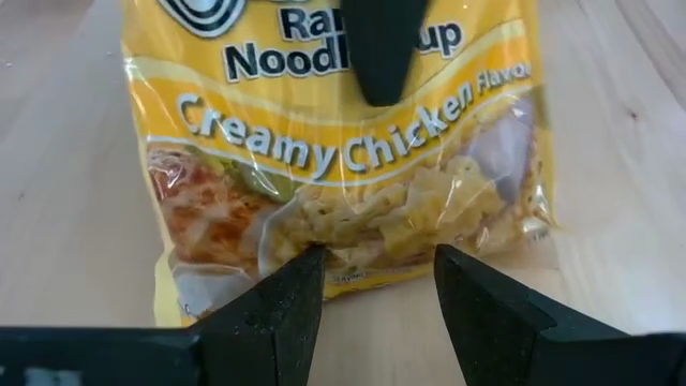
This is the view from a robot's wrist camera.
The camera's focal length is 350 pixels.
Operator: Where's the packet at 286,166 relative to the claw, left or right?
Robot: left
